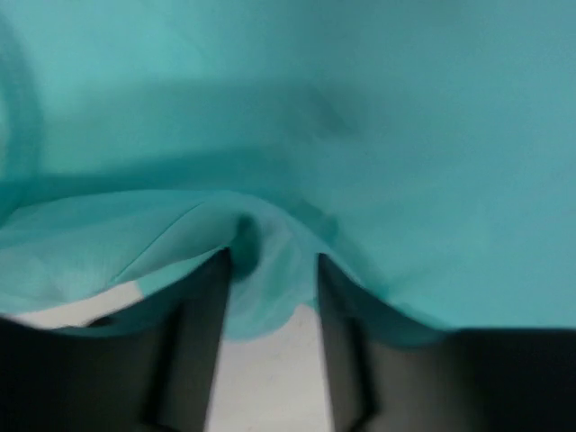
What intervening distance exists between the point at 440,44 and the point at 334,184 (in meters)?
0.10

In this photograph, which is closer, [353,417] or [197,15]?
[353,417]

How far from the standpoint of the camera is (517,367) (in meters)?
0.03

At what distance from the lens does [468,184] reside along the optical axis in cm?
25.2

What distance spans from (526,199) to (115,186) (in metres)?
0.29

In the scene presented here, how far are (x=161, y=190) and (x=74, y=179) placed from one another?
0.150 ft

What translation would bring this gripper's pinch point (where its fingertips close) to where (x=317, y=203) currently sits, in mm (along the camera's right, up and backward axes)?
(26, 27, -81)

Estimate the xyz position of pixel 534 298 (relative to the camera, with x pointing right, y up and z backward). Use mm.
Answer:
(245, -79, -344)

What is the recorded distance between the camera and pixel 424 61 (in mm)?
201

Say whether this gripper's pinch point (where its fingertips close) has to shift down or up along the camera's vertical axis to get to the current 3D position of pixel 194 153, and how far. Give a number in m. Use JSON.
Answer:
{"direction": "up", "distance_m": 0.054}

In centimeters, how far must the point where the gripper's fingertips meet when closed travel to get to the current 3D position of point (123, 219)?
7.2

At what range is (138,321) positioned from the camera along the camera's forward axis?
0.07m

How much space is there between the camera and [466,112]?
22.3 cm

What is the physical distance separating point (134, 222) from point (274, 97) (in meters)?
0.10

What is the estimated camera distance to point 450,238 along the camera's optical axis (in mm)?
275

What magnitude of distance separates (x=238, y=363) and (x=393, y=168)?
0.20 m

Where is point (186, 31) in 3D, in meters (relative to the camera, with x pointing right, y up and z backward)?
(-0.048, 0.090, -0.168)

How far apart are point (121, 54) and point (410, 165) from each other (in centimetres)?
17.9

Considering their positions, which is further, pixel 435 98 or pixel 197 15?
pixel 435 98

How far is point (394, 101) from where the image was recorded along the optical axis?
208 mm

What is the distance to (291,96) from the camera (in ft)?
0.63

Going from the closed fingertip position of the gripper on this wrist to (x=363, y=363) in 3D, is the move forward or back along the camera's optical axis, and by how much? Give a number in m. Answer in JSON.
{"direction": "back", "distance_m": 0.085}

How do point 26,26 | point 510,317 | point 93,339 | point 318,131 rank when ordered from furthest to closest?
point 510,317, point 318,131, point 26,26, point 93,339

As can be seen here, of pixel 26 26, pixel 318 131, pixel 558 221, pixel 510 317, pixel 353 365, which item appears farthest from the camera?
pixel 510 317

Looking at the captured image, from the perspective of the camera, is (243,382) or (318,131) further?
(243,382)

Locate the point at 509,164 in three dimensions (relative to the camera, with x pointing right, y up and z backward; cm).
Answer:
(16.1, 3.9, -25.1)

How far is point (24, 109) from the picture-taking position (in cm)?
16.8
